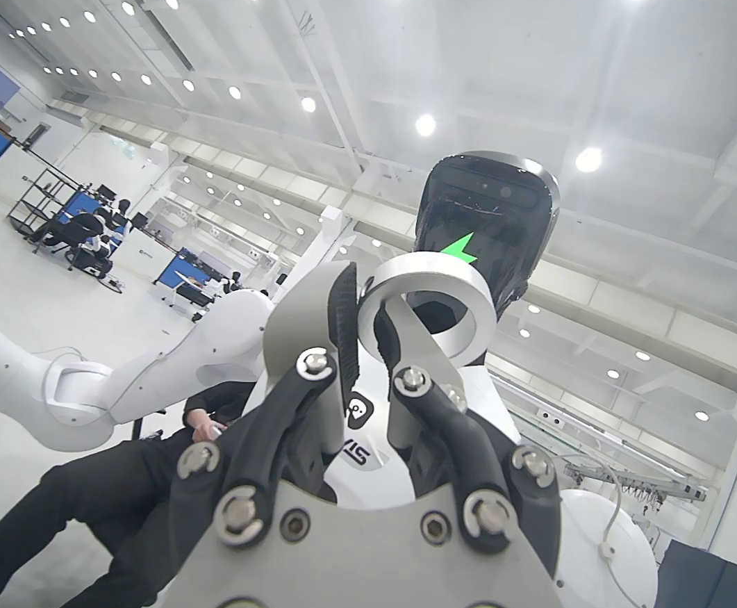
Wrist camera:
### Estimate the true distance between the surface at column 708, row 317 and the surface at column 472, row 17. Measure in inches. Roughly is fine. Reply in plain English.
Measured in 3D, the distance from the surface at column 708, row 317 to the surface at column 472, row 17 is 194 in.

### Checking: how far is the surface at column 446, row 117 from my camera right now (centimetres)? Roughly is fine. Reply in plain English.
The surface at column 446, row 117 is at a depth of 403 cm.

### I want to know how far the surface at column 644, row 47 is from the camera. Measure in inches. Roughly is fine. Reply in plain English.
The surface at column 644, row 47 sits 94 in from the camera.

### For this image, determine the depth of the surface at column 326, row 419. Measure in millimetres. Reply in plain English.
The distance between the lens and the surface at column 326, row 419 is 93 mm.

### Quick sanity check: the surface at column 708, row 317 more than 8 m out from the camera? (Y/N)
N

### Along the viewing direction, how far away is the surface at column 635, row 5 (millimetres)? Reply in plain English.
The distance between the lens and the surface at column 635, row 5 is 2174 mm.

